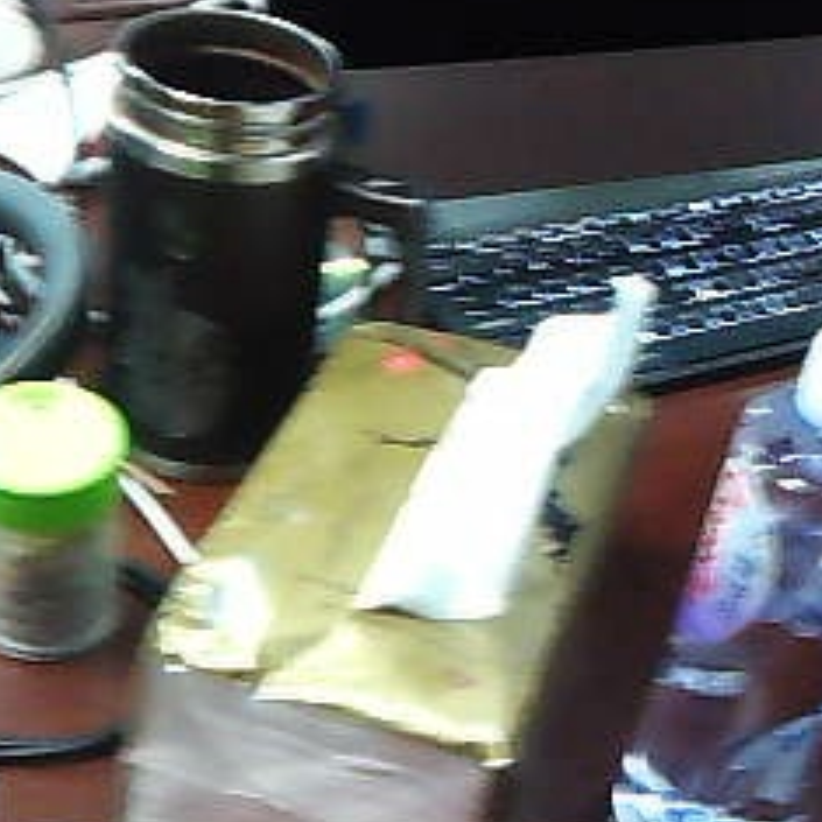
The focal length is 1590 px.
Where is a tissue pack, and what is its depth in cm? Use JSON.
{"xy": [295, 715], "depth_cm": 40.9}
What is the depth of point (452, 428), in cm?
48.8
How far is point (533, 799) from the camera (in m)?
0.503
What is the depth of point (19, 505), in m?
0.468
